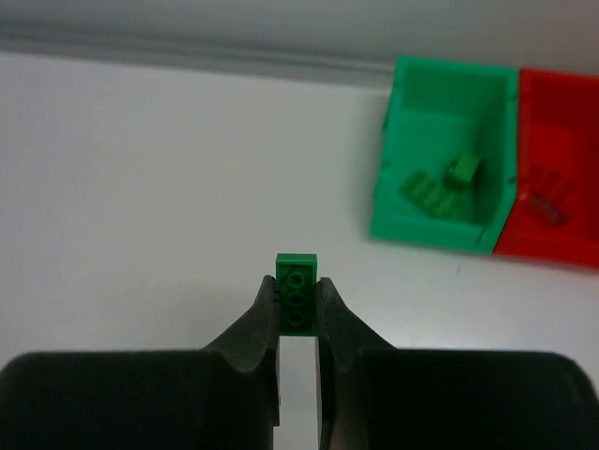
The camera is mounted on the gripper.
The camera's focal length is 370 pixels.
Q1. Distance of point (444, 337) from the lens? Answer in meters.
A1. About 0.361 meters

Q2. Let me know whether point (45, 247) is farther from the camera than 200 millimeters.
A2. Yes

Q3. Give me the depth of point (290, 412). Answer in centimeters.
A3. About 35.1 centimeters

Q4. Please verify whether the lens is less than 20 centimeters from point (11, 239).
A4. No

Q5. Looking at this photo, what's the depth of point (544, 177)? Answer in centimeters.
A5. About 36.1 centimeters

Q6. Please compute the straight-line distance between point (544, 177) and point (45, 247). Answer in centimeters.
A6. About 54.7 centimeters

